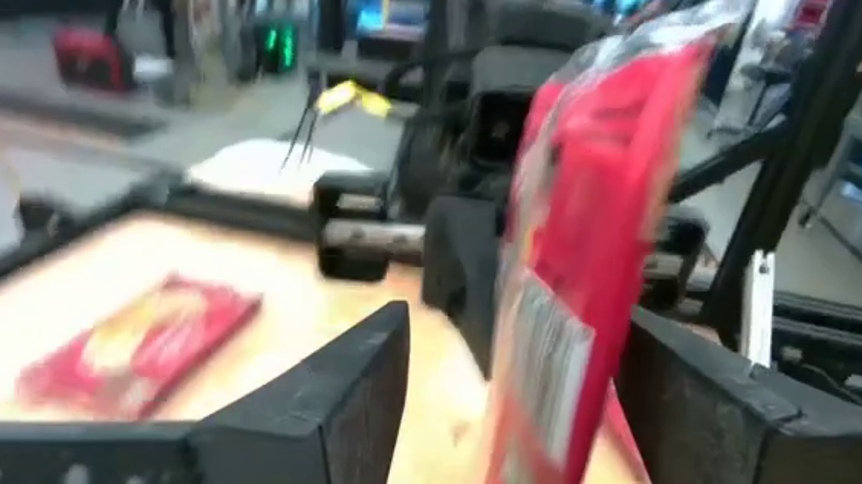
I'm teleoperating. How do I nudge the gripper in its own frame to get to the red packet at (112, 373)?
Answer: 11.1 in left; 6.6 in down; 8.7 in forward
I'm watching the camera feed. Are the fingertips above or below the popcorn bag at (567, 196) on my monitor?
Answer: below
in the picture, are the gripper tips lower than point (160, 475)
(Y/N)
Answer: N
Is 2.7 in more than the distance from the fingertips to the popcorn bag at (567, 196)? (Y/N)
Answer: Y
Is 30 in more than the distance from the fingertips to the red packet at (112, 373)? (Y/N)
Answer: Y
